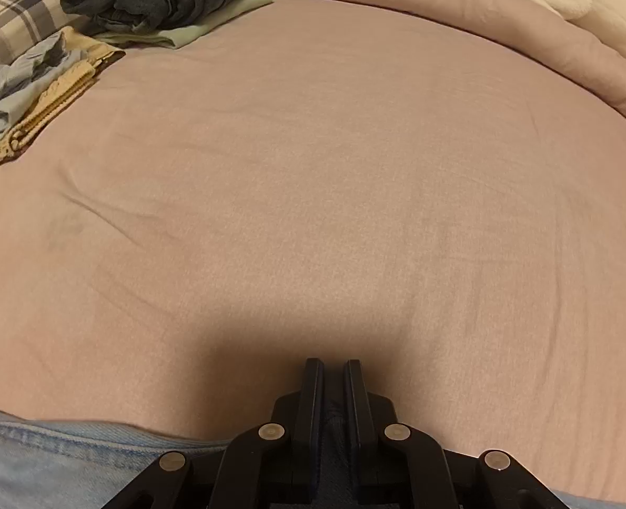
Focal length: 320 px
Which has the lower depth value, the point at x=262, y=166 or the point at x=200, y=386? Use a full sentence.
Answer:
Between the point at x=262, y=166 and the point at x=200, y=386, the one more in the foreground is the point at x=200, y=386.
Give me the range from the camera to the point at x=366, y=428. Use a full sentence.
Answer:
Relative to the camera, the point at x=366, y=428 sits at a depth of 0.073 m.
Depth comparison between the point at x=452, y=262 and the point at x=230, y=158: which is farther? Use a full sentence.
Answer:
Ranking the point at x=452, y=262 and the point at x=230, y=158 by depth, the farther comes out as the point at x=230, y=158.
